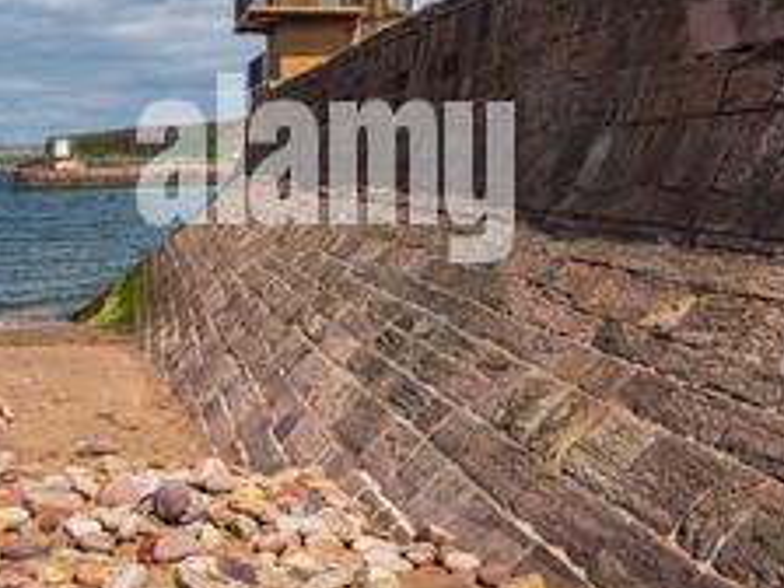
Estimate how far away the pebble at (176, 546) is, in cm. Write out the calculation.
Endpoints: (152, 549), (200, 542)
Real size ≈ 23.2 cm
Apparent size = √((200 − 152)² + (549 − 542)²) = 49 px
Focal length ≈ 1100 px
Distance = focal length × real size ÷ apparent size = 1100 × 23.2 ÷ 49 = 520.8 cm
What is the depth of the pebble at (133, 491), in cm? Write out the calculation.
Endpoints: (99, 491), (157, 487)
Real size ≈ 34.1 cm
Apparent size = √((157 − 99)² + (491 − 487)²) = 58 px
Distance = focal length × real size ÷ apparent size = 1100 × 34.1 ÷ 58 = 646.7 cm
